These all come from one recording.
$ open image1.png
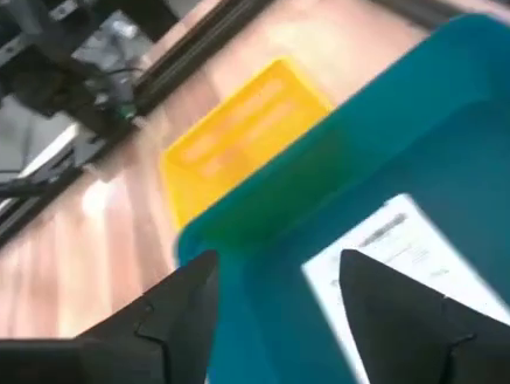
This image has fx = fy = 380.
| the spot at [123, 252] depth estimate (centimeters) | 43.2 |
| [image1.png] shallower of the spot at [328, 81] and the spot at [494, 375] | spot at [494, 375] |
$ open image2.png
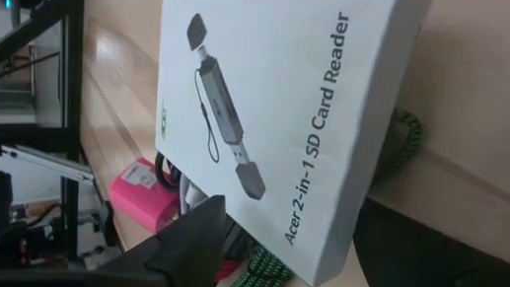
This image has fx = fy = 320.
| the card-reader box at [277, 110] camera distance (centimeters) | 9.9 |
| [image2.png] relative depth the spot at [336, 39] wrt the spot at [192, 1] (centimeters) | -4.7 |
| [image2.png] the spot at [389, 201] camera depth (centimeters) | 10.9 |
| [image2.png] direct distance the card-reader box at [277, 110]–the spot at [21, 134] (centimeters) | 56.1 |
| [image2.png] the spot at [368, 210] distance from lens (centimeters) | 9.2 |
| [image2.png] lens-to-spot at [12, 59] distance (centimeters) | 46.9 |
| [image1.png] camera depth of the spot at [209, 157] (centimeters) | 38.3 |
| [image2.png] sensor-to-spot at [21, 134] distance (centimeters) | 51.3 |
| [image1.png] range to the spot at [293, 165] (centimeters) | 27.8 |
